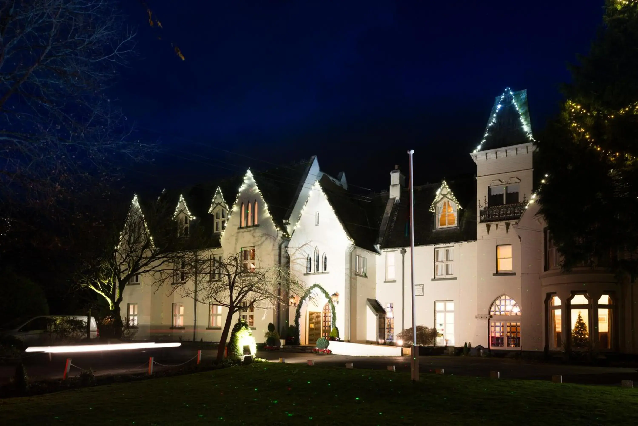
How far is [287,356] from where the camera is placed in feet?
103

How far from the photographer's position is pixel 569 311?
30.8m

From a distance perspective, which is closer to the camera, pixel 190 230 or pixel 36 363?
pixel 36 363

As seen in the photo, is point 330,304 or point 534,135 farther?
point 330,304

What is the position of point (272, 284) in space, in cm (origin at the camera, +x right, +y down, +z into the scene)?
(-241, 371, 3164)

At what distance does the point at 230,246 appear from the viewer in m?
43.5

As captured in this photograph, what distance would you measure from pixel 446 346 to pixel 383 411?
2102 centimetres

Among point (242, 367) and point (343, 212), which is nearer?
point (242, 367)

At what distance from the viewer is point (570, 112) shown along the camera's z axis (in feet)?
80.0

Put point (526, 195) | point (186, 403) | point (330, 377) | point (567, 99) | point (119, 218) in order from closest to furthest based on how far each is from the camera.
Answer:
point (186, 403) → point (330, 377) → point (567, 99) → point (526, 195) → point (119, 218)

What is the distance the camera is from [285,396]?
17859 millimetres

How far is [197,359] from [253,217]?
1814 centimetres

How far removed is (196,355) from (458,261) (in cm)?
1646

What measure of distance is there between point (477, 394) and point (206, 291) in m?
26.6

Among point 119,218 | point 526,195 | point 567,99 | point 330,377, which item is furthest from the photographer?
point 119,218

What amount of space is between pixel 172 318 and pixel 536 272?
27.5m

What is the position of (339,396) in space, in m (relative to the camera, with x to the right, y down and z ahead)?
(0.58, 5.26, 17.39)

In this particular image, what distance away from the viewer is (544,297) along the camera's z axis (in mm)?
32594

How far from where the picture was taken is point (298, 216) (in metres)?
42.3

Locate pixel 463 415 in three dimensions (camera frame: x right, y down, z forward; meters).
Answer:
(3.45, 4.84, 14.50)

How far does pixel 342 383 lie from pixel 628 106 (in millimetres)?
14479

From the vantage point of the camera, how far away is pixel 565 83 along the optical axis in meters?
25.2

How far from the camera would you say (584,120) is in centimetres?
2352
